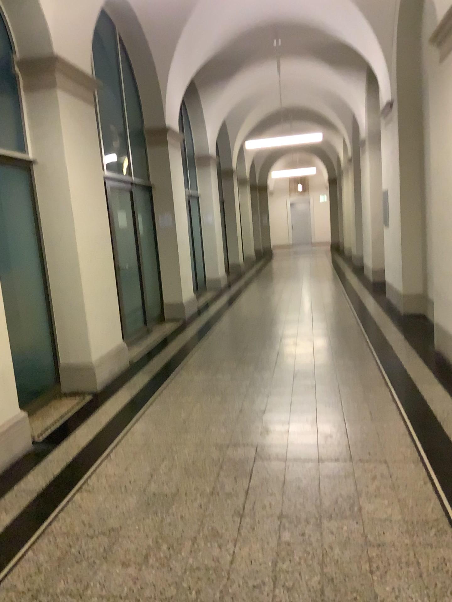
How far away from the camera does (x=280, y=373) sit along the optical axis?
15.6 feet

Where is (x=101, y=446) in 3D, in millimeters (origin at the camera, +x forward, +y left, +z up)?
(3525, 872, -1075)

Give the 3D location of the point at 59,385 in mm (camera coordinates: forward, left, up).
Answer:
(4805, 1595, -877)

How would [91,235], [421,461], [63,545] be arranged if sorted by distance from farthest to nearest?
[91,235] > [421,461] > [63,545]

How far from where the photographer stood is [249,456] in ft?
10.5

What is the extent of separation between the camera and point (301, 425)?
11.8 ft

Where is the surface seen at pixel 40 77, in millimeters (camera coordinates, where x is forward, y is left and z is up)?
(4441, 1642, 1926)

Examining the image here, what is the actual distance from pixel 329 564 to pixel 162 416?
6.75 feet

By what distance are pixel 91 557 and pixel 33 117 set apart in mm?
3722

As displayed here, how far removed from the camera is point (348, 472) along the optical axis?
2.91 metres

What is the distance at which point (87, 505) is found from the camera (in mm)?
2783

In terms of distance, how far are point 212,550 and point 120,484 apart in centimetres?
87

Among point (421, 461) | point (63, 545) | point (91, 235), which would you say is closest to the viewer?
point (63, 545)

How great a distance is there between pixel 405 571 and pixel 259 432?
155 centimetres

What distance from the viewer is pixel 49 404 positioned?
4.45 m

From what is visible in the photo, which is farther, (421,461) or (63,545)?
(421,461)

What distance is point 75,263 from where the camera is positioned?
4707 mm

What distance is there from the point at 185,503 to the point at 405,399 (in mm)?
2015

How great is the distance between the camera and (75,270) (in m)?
4.71

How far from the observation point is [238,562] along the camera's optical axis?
87.9 inches

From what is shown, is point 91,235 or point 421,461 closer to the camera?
point 421,461

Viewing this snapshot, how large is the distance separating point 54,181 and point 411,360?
371 cm
